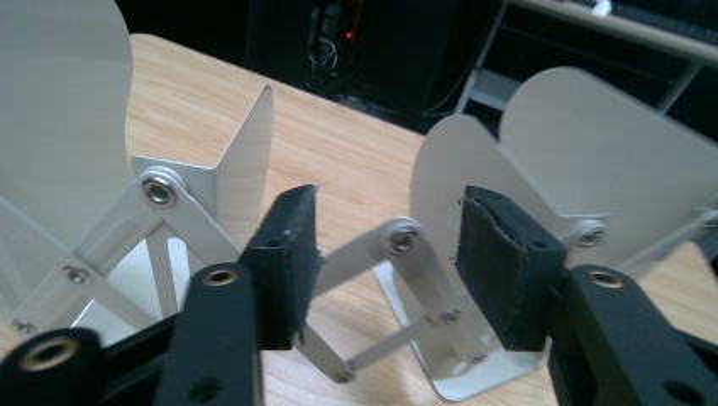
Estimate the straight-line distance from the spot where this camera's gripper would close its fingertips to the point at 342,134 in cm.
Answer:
34.8

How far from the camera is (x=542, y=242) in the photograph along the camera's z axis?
7.3 centimetres

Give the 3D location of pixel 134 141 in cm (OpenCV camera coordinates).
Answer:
(-21.6, -6.0, 35.4)

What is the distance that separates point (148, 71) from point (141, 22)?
105.3cm

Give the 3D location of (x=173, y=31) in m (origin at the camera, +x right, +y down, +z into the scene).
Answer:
(-0.653, -0.608, 1.293)

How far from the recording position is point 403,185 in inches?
15.43

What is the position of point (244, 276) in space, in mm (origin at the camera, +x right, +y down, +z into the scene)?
(-21, 14, 68)

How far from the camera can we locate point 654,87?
1.467 meters

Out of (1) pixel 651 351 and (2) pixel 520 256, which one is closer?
(1) pixel 651 351

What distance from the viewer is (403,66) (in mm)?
1630

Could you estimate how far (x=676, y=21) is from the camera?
4.095ft

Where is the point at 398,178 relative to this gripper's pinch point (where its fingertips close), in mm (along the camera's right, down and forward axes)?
(35, -33, 287)

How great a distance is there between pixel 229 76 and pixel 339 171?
237mm

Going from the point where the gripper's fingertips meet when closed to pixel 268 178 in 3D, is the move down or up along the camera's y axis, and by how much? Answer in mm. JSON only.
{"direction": "up", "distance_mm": 30}

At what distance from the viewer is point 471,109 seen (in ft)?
5.976

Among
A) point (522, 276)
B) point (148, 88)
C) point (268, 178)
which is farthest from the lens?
point (148, 88)

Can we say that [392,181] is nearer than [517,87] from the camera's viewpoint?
Yes

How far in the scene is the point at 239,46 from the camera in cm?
132.9

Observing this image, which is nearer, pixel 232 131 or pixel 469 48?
pixel 232 131

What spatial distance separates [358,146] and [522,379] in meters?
0.284

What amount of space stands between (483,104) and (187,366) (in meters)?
1.883

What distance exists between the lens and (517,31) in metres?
1.556

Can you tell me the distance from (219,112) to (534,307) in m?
0.422

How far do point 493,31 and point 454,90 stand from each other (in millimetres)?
302

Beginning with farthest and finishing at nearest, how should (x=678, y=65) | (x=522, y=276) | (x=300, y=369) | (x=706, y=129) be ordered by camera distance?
1. (x=706, y=129)
2. (x=678, y=65)
3. (x=300, y=369)
4. (x=522, y=276)

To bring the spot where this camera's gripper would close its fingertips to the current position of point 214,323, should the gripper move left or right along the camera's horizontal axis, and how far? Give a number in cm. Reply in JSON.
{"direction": "left", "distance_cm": 3.1}

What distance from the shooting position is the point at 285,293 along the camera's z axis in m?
0.073
